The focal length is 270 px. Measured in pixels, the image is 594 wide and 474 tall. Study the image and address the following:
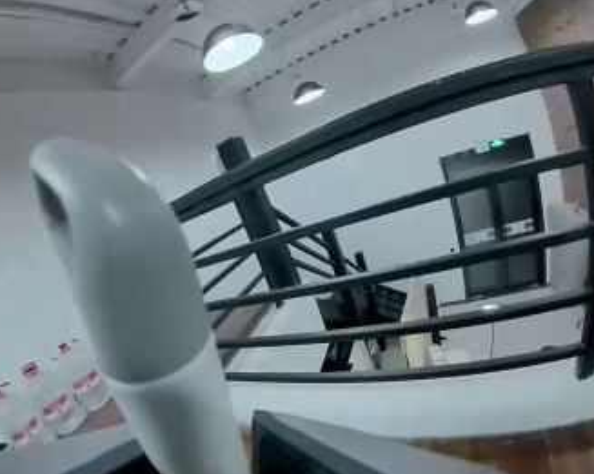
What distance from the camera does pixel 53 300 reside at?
4.910 ft

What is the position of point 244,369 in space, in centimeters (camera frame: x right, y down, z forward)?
(-25.6, 69.4, 131.3)

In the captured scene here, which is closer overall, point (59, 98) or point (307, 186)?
point (59, 98)

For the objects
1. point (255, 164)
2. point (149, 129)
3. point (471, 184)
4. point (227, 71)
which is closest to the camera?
point (471, 184)

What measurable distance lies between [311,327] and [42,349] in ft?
6.780

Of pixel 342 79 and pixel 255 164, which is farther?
pixel 342 79

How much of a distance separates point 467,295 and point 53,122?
7.726 m

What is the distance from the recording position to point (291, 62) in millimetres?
5314

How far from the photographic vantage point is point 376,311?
205.02 inches

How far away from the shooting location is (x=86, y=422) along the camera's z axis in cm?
121.1

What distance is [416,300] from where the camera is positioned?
4.210m

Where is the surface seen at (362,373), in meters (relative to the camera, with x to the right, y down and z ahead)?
(0.241, 0.455, 0.886)

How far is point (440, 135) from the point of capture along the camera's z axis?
5.193m

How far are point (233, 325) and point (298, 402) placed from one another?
69.6 cm

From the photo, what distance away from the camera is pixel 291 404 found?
995 millimetres

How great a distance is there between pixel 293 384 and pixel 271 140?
5.668 m

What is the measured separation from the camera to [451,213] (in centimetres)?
555.5

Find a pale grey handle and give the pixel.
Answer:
(142, 309)
